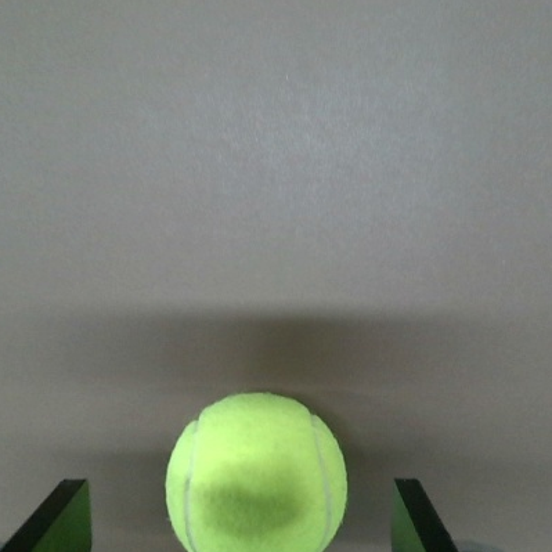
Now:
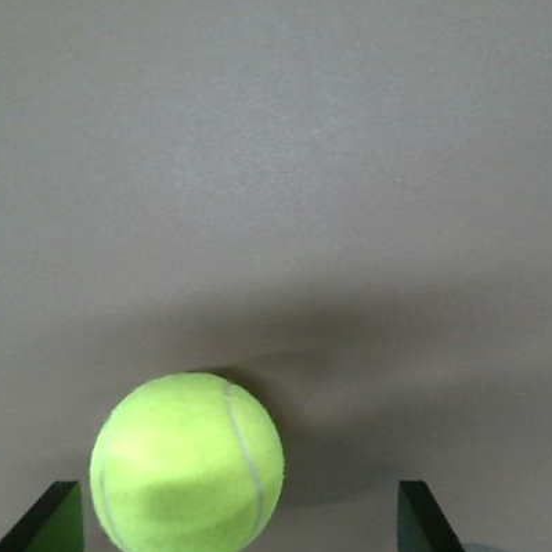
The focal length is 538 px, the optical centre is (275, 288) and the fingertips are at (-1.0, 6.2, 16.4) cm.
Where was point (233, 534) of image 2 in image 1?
out of view
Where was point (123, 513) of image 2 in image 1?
[205, 522]
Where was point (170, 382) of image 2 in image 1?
[263, 403]
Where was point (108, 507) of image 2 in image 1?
[189, 512]
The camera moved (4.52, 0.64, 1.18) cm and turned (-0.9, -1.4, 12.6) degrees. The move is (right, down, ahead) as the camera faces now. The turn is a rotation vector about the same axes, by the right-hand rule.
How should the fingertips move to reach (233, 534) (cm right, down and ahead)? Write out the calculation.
Match in image 1: out of view, so can't triangulate
Depth ≈ 16.8 cm
Right of the camera = (x - centre x) · depth / focal length = (233 - 275) · 16.8 / 538 = -1.3 cm
Down from the camera = (y - centre y) · depth / focal length = (534 - 288) · 16.8 / 538 = 7.7 cm
Offset = (right, down, depth) - fingertips = (-1.3, 7.7, 16.8) - (-1.0, 6.2, 16.4) = (-0.3, 1.5, 0.4) cm
Between the fingers? maybe
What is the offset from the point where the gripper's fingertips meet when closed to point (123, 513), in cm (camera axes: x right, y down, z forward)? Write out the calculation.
Match in image 1: (205, 522)
Lens distortion: small
With the camera's turn undone = (205, 522) rotated by (0.9, 1.4, -12.6) degrees = (270, 520)
Shift in x = 270 - 123 = 147 px
Pixels from centre = 270 - 275 = -5 px
Depth = (focal length · move right - pixels from centre · move ahead) / shift = (538 · 4.52 - (-5) · 1.18) / 147 = (2431.76 - (-5.9)) / 147 = 2437.66 / 147 = 16.6 cm
Right of the camera = (x - centre x) · depth / focal length = (123 - 275) · 16.6 / 538 = -4.7 cm
Down from the camera = (y - centre y) · depth / focal length = (513 - 288) · 16.6 / 538 = 6.9 cm
Offset = (right, down, depth) - fingertips = (-4.7, 6.9, 16.6) - (-1.0, 6.2, 16.4) = (-3.7, 0.7, 0.2) cm
Between the fingers? maybe
